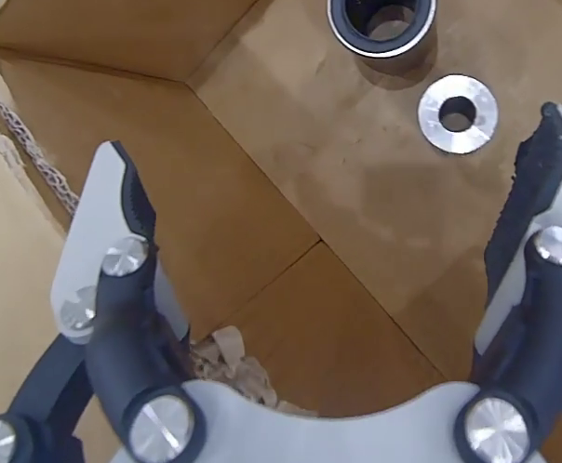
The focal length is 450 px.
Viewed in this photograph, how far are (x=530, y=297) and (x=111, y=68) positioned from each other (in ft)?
0.761

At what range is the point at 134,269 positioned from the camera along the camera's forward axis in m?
0.091

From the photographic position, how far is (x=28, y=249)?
0.532ft

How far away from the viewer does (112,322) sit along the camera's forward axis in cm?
8.2

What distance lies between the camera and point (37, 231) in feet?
0.524

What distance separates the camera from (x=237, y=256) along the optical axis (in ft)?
0.687

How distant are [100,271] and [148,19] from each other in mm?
175

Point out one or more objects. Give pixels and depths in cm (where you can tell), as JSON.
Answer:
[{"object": "black cylindrical sleeve", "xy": [380, 5], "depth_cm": 23.2}, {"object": "small silver ring", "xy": [461, 116]}]

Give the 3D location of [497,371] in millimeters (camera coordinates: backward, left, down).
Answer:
(-68, -32, 21)

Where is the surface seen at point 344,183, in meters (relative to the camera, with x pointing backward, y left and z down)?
(-0.276, -0.038, -0.029)

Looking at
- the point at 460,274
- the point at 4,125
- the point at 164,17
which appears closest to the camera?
the point at 4,125

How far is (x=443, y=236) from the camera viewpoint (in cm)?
26.2

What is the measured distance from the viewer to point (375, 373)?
230mm

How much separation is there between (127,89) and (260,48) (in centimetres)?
8.9

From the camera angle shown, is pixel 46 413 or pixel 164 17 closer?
pixel 46 413

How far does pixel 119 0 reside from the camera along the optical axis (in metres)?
0.196

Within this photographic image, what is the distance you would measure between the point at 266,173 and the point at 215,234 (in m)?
0.095

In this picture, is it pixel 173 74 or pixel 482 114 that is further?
pixel 173 74
